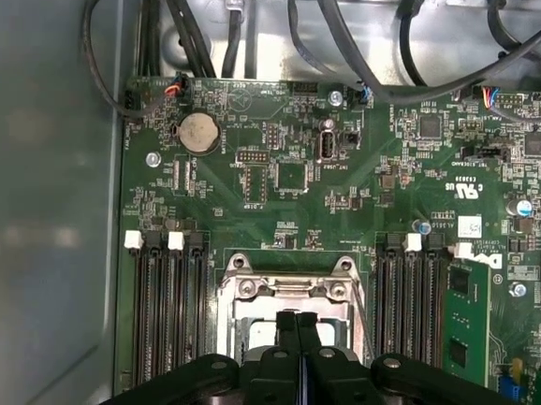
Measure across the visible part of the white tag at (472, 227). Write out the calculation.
True span: about 1.3 cm
Endpoints: (458, 227), (481, 227)
Apparent span = 481 - 458 = 23 px
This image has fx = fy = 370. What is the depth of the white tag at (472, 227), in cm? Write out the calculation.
Depth = focal length * true span / apparent span = 370 * 1.3 / 23 = 20.9 cm
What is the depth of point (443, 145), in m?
0.20
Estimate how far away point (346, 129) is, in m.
0.20
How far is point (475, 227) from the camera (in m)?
0.20
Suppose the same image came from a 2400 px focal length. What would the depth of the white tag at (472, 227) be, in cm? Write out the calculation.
Depth = focal length * true span / apparent span = 2400 * 1.3 / 23 = 135.7 cm
